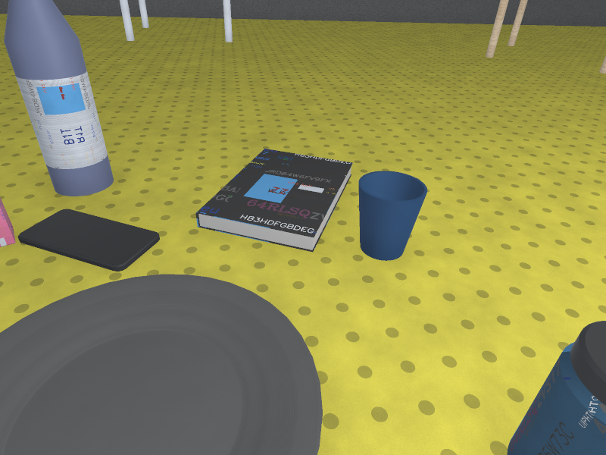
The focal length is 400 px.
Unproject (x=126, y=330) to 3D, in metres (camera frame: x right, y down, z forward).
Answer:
(-0.149, 0.087, 0.339)

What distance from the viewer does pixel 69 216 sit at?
47.8 centimetres

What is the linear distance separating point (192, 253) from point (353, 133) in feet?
1.49

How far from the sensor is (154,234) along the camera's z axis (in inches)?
17.83

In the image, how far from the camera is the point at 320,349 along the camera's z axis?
33.5 centimetres

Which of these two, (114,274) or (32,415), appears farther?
(114,274)

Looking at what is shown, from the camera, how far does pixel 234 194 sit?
1.681 ft

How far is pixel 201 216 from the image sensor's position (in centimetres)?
47.6

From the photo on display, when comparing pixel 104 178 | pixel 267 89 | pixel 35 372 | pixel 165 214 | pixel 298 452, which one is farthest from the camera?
pixel 267 89

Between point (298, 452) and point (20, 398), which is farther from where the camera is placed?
point (20, 398)

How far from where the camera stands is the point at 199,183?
1.897ft

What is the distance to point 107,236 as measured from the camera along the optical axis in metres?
0.45

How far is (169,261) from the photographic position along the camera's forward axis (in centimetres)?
42.7

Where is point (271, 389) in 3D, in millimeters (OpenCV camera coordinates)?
(-23, 118, 291)

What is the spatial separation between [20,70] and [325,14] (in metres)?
2.25

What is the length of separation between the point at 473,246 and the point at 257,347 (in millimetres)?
289

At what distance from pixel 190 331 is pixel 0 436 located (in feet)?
0.45
